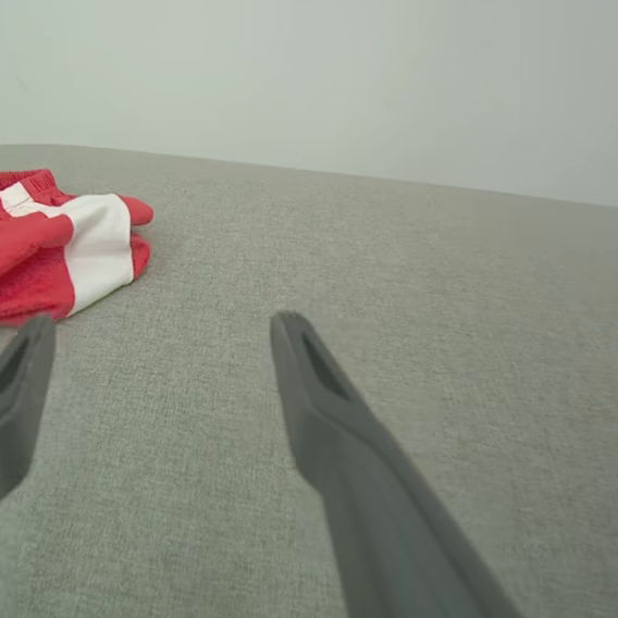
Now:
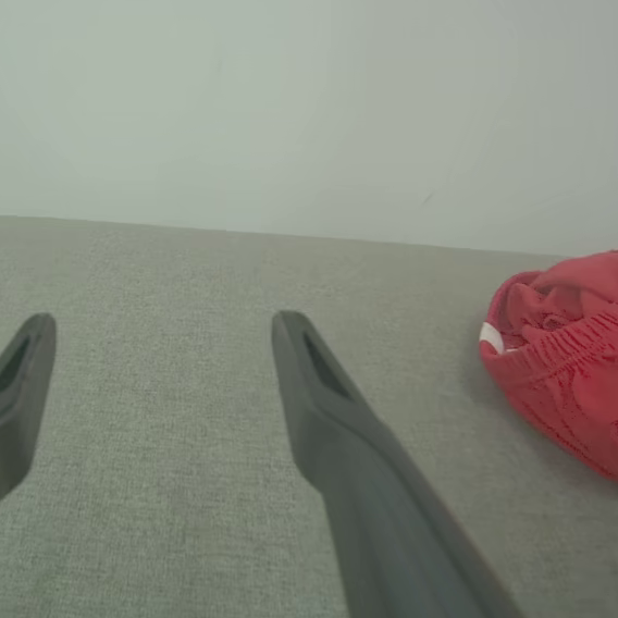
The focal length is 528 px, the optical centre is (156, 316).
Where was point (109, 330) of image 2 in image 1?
[176, 262]
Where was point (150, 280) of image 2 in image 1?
[218, 219]
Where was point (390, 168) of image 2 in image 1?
[473, 127]
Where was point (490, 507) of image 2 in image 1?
[555, 460]
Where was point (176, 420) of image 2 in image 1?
[240, 350]
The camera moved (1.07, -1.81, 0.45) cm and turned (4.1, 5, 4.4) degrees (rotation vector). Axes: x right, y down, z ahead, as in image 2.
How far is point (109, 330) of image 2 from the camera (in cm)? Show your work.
In image 1: (176, 262)
Lens distortion: small
Corrected for the turn = (176, 262) rotated by (-4.1, -5, -4.4) degrees = (127, 300)
Parallax in y = 300 − 330 = -30 px
Pixels from centre = 300 − 316 = -16 px
Depth = (focal length × move down − pixels from centre × move ahead) / parallax = (528 × (-1.81) − (-16) × 0.45) / (-30) = (-955.68 − (-7.2)) / (-30) = -948.48 / (-30) = 31.6 cm
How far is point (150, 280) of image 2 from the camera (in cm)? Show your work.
In image 1: (218, 219)
Lens distortion: small
Corrected for the turn = (218, 219) rotated by (-4.1, -5, -4.4) degrees = (165, 255)
Parallax in y = 255 − 280 = -25 px
Pixels from centre = 255 − 316 = -61 px
Depth = (focal length × move down − pixels from centre × move ahead) / parallax = (528 × (-1.81) − (-61) × 0.45) / (-25) = (-955.68 − (-27.45)) / (-25) = -928.23 / (-25) = 37.1 cm
